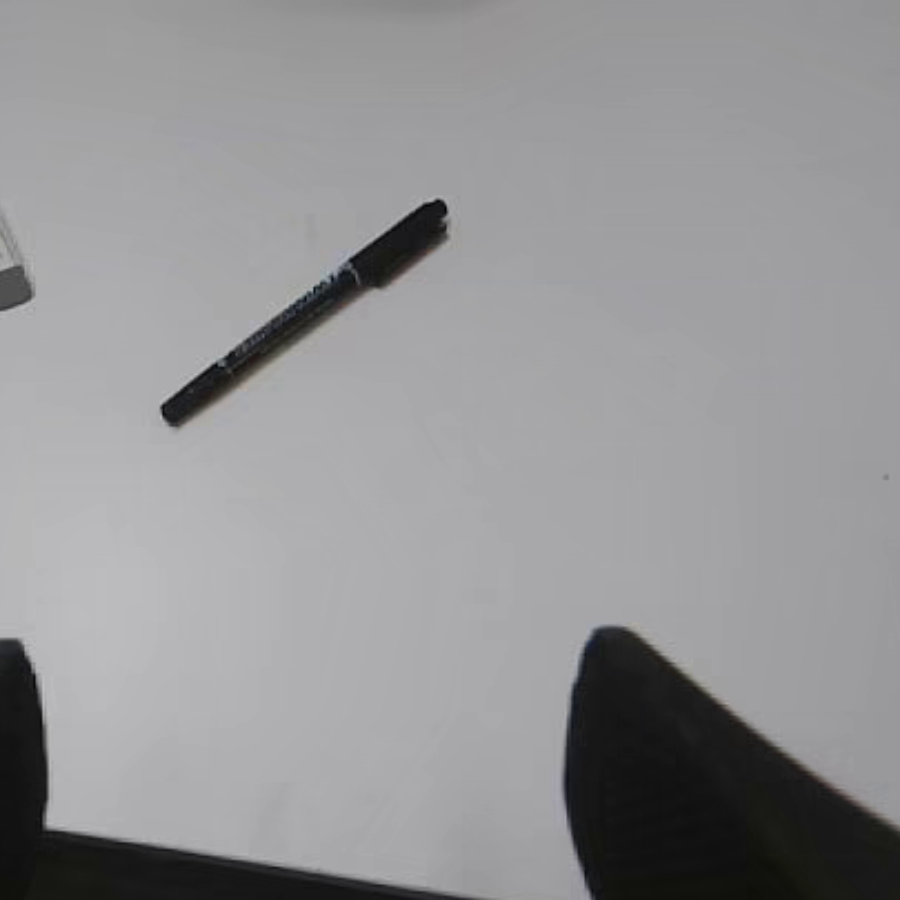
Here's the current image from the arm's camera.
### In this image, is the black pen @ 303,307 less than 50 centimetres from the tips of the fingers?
Yes.

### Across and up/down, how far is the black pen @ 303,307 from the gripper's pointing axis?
Right: 0.2 centimetres, then down: 2.9 centimetres.

